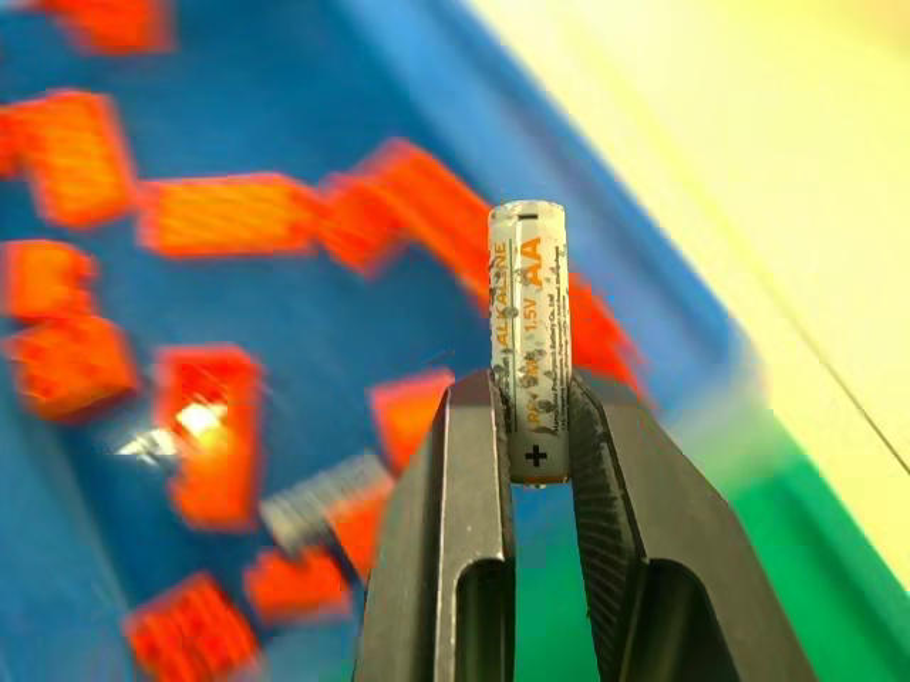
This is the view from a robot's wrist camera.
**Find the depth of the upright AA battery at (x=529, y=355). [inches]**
Close to 3.8 in.

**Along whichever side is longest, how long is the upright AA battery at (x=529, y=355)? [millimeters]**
51 mm end to end.

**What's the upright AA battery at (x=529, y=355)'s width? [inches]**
About 0.6 in.

